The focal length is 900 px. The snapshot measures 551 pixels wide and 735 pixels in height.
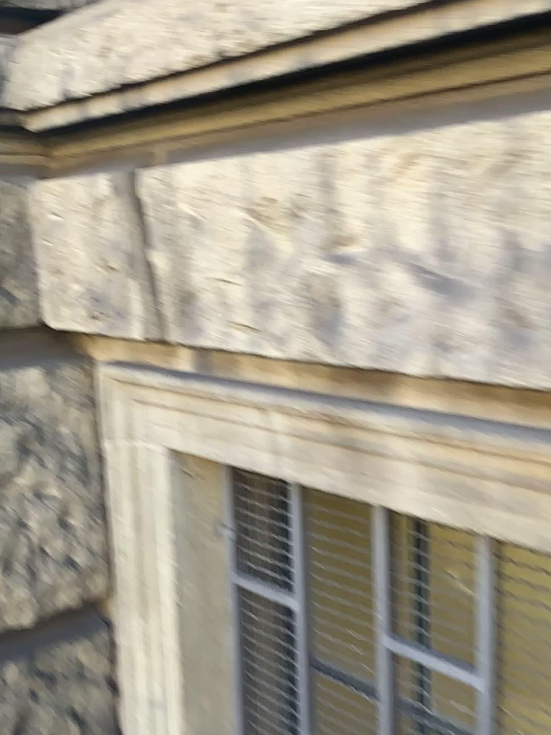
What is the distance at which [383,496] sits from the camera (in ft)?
3.61

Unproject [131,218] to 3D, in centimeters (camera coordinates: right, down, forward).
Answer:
(-21, -22, 130)

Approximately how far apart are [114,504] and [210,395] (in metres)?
0.37

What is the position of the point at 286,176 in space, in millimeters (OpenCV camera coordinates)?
(13, -222, 1046)

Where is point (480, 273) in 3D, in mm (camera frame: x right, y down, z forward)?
(196, -90, 864)

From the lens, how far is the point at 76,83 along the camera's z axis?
1.29 m

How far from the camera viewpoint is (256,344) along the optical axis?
1.12m

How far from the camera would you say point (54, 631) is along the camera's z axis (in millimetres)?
1625

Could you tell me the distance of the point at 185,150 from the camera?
1227mm

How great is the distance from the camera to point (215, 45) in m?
1.06

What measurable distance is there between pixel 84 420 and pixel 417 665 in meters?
0.69

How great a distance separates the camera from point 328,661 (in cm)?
142

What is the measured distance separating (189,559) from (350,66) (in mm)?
891

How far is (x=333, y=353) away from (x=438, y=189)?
22 centimetres

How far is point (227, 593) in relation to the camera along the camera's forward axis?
158 cm

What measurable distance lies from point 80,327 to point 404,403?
66 centimetres

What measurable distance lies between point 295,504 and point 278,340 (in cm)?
38

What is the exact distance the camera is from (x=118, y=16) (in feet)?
3.92
